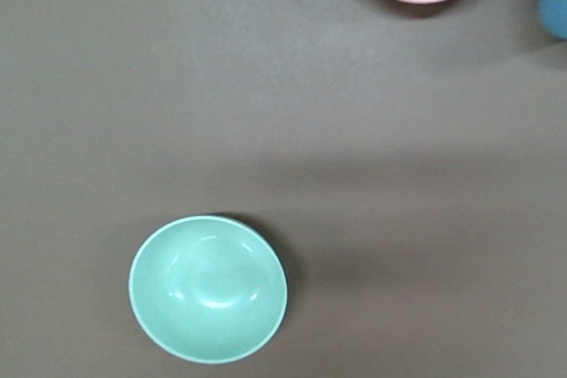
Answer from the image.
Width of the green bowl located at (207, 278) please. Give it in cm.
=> The physical width of the green bowl located at (207, 278) comes out to 13.6cm.
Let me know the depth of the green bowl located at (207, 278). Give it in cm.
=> From the look of it, the green bowl located at (207, 278) is 48.1cm from the camera.
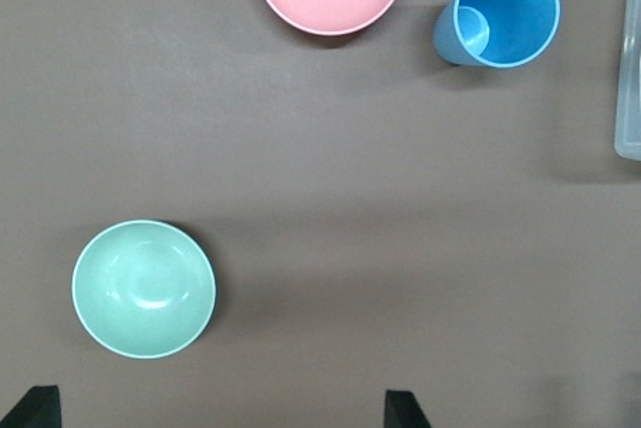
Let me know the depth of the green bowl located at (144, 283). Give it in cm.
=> From the look of it, the green bowl located at (144, 283) is 56.5cm from the camera.
